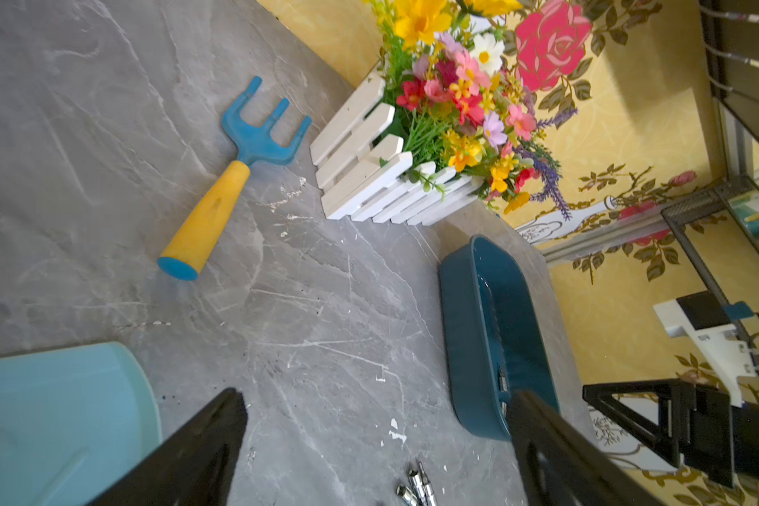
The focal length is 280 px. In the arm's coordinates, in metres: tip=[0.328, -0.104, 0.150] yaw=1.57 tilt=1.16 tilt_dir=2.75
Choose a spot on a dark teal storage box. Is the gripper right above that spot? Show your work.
Dark teal storage box: pixel (513, 353)
Spot straight below the gripper: (228, 416)
Gap right in the image ≈ 0.390 m
Gap up in the image ≈ 0.084 m
Image right, in the arm's axes = (cos(yaw), sin(yaw)) = (cos(1.57), sin(1.57)) = (0.001, 1.000)
Image up, in the arm's axes = (-sin(yaw), cos(yaw)) = (-1.000, 0.001)
Move = gap right * image right + gap up * image up = 0.390 * (0.001, 1.000) + 0.084 * (-1.000, 0.001) = (-0.084, 0.390) m
Target = tip + move = (0.328, -0.104) + (-0.084, 0.390) = (0.244, 0.286) m
Distance to move = sqrt((-0.084)^2 + 0.390^2) = 0.399 m
Lined up (within 0.02 m)? 0.399 >= 0.02, so no
